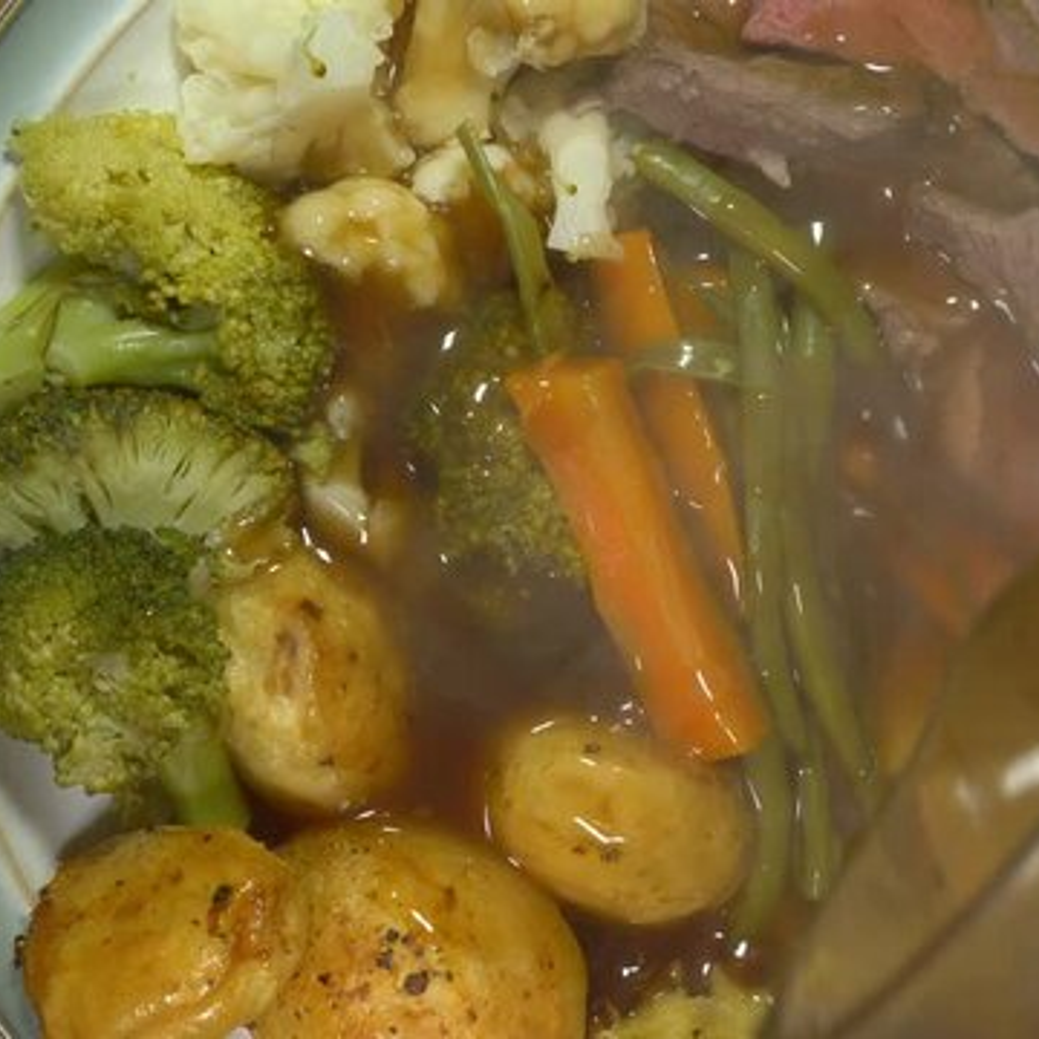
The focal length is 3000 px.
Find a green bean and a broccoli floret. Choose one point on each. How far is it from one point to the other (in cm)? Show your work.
Green bean: pixel (772, 555), depth ≈ 50.6 cm
Broccoli floret: pixel (171, 275), depth ≈ 48.1 cm
Gap across the image ≈ 10.7 cm
Depth gap = 50.6 − 48.1 = 2.5 cm
Total distance = √(gap across the image² + depth gap²) = √(10.7² + 2.5²) = 11.0 cm
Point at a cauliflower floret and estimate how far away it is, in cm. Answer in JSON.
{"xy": [373, 235], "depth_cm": 49.1}
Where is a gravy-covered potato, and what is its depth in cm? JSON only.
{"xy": [619, 821], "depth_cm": 49.2}
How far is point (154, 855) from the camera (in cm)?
47.0
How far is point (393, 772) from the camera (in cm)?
50.2
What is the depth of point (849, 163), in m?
0.514
